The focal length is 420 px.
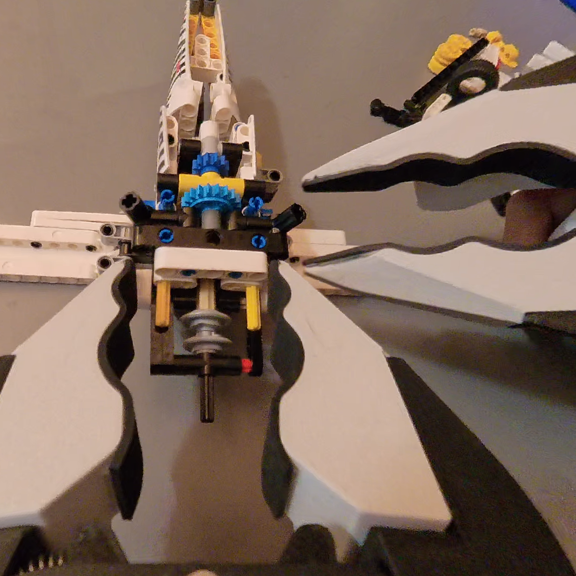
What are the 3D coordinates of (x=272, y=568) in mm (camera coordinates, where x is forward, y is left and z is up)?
(52, 3, -35)

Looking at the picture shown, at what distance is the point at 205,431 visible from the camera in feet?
0.532

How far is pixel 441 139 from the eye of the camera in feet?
0.482

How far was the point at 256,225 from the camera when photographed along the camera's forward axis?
153 millimetres

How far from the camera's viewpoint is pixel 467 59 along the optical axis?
0.341 m

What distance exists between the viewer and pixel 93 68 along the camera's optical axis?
0.256 m

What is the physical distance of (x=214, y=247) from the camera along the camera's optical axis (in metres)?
0.141

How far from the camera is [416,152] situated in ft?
0.479

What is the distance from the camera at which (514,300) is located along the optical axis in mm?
136

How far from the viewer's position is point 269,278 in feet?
0.449
